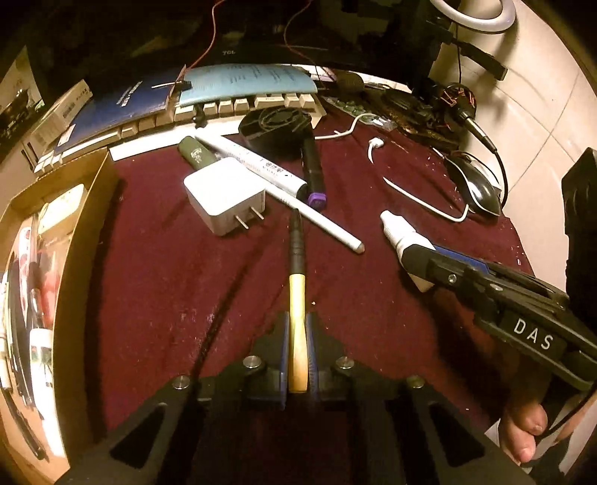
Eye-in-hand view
The distance from the camera to the spot at (120, 357) is 0.098 m.
Between the spot at (463, 169) and the spot at (97, 261), the greater distance from the camera belongs to the spot at (463, 169).
Relative to the camera, the spot at (480, 266) is deeper than the spot at (331, 341) by 0.021 m.
The nearer to the camera, of the spot at (273, 375) and the spot at (327, 285), is the spot at (273, 375).
The 3D distance between the spot at (331, 341) and the spot at (480, 266) comes to 0.112 m.
